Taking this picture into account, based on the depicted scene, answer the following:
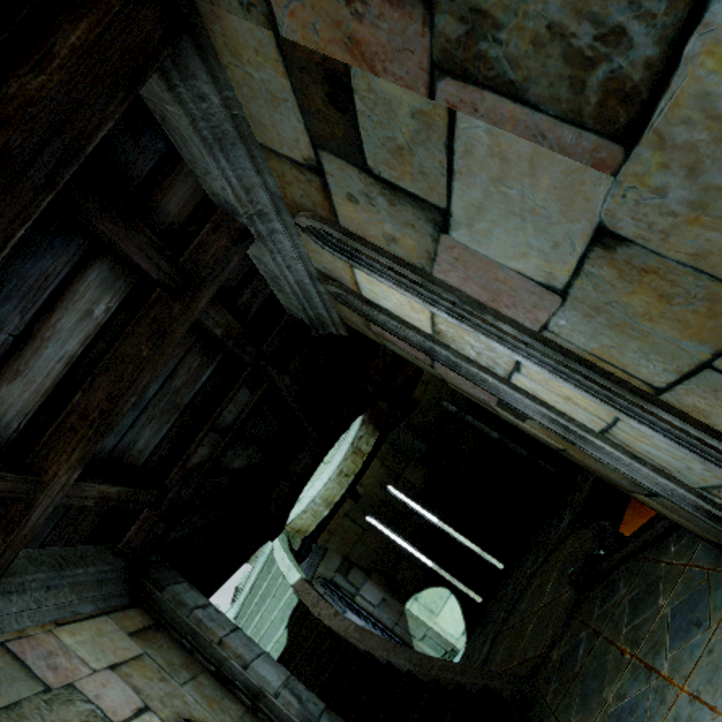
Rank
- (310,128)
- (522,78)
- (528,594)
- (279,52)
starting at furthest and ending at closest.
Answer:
(528,594) → (310,128) → (279,52) → (522,78)

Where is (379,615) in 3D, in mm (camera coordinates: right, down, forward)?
(429, 6374, 12650)

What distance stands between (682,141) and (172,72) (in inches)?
83.6

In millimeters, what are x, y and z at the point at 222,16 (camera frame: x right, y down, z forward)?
(-540, -1318, 2034)

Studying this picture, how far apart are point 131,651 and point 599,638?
181 inches

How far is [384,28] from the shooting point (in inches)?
63.0

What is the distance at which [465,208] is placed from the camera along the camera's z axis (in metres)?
2.16

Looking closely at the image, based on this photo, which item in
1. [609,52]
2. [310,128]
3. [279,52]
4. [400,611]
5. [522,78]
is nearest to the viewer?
[609,52]

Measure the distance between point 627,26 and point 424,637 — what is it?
43.2 ft

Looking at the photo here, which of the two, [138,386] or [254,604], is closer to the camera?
[138,386]

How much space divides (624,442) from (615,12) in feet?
8.99

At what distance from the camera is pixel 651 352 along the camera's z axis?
225cm

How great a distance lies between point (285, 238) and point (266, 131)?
3.88ft

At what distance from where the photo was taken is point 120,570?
455cm

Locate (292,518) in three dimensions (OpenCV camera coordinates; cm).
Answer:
(-138, 312, 997)

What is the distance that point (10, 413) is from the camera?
3006 millimetres

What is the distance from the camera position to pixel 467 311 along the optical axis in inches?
122

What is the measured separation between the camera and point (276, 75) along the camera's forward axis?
215cm

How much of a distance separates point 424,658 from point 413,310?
18.3ft

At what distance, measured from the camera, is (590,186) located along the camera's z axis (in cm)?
166

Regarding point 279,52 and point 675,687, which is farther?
point 675,687

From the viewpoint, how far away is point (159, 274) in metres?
3.16

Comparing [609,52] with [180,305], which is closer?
[609,52]
